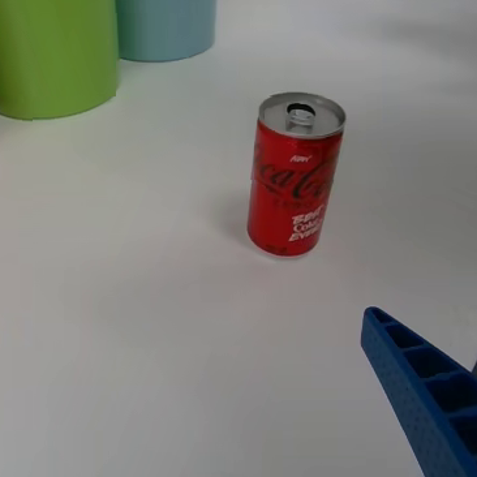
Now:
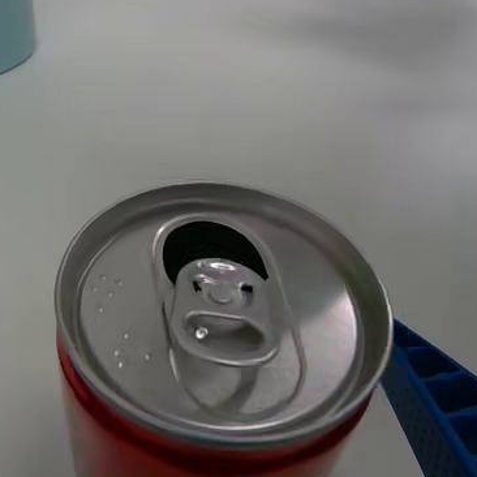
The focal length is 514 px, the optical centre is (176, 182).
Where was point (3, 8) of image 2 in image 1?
[202, 16]
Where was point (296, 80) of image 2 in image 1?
[384, 65]
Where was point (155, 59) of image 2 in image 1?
[291, 48]
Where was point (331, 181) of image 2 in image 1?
[387, 124]
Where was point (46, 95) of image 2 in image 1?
[223, 68]
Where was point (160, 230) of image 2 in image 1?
[286, 104]
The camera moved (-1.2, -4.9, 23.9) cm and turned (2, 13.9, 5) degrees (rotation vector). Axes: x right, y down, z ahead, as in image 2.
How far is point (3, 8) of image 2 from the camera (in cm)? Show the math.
Match in image 1: (202, 16)
Lens distortion: small
Corrected for the turn = (202, 16) rotated by (-2, -13.9, -5) degrees = (62, 36)
Disparity in x = 62 - 3 = 59 px
Pixels from centre = 62 - 176 = -114 px
Depth = (focal length * move right - pixels from centre * move ahead) / disparity = (514 * (-1.2) - (-114) * 23.9) / 59 = (-616.8 - (-2724.6)) / 59 = 2107.8 / 59 = 35.7 cm
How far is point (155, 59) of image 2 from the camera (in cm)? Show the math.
Match in image 1: (291, 48)
Lens distortion: small
Corrected for the turn = (291, 48) rotated by (-2, -13.9, -5) degrees = (153, 66)
Disparity in y = 66 - 59 = 7 px, too small to triangulate
Depth ~ 40.7 cm
